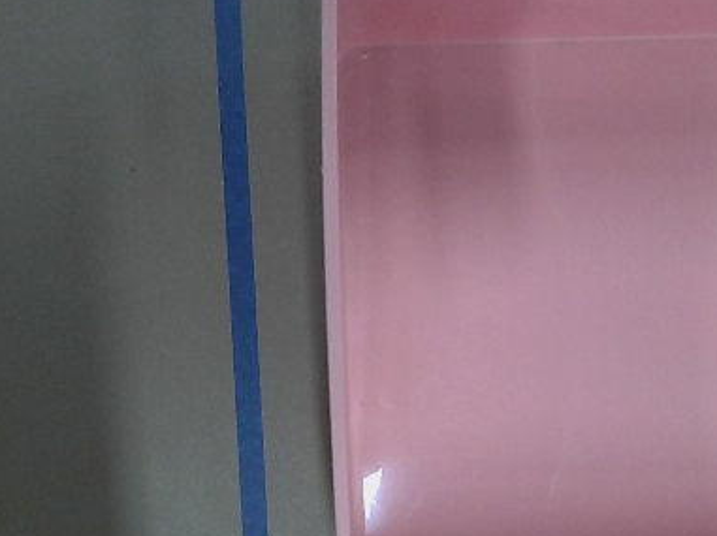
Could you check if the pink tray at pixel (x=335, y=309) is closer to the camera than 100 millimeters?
No
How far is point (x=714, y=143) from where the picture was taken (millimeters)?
349 millimeters
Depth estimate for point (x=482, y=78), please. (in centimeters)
33.9 centimeters
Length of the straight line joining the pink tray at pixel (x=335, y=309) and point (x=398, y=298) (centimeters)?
10.2 centimeters
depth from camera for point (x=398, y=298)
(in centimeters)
33.9 centimeters
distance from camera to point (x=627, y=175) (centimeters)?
34.6 centimeters
